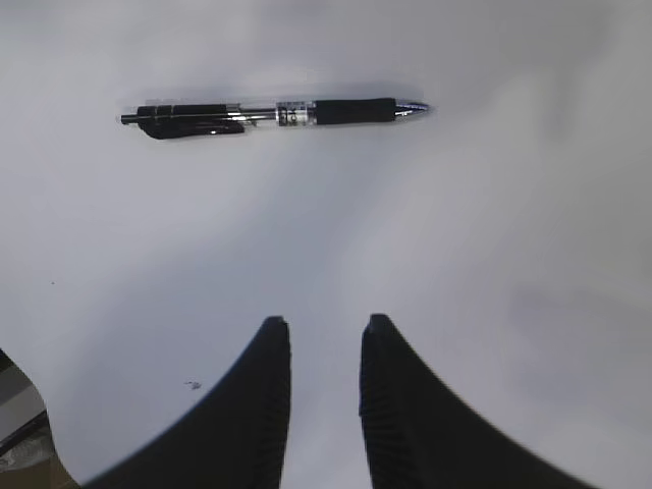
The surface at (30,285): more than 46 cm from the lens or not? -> No
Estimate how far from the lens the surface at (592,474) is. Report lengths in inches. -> Looks like 11.3 in.
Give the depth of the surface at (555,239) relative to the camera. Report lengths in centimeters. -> It's roughly 26.0 cm from the lens.
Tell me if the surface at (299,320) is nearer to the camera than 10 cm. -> No
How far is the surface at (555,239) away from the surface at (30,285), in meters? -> The distance is about 0.276 m.
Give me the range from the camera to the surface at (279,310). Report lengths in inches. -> That's 10.6 in.
